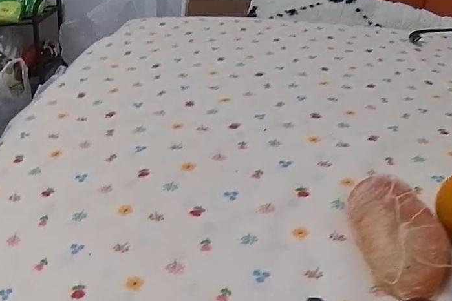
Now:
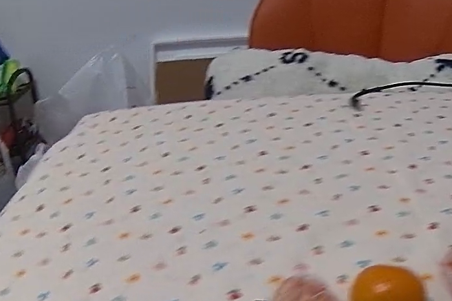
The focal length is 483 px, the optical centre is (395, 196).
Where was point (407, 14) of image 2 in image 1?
out of view
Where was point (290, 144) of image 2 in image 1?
[352, 65]
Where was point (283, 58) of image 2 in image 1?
out of view
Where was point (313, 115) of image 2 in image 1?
[373, 43]
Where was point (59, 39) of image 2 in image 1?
out of view
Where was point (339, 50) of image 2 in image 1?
out of view
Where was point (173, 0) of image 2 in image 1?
out of view
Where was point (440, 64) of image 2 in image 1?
out of view
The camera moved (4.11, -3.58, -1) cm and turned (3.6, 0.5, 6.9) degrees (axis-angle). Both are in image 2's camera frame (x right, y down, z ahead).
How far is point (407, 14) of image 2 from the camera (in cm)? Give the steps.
Same point in image 1: out of view, so can't triangulate
Estimated depth ~ 87.6 cm
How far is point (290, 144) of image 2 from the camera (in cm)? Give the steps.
Same point in image 1: (352, 65)
Lens distortion: small
Corrected for the turn = (352, 65) rotated by (-3.6, -0.5, -6.9) degrees = (335, 103)
Shift in x = 335 - 290 = 45 px
Pixels from centre = 335 - 395 = -60 px
Depth = (focal length * move right - pixels from centre * move ahead) / shift = (483 * 4.11 - (-60) * (-1)) / 45 = (1985.13 - 60) / 45 = 1925.13 / 45 = 42.8 cm
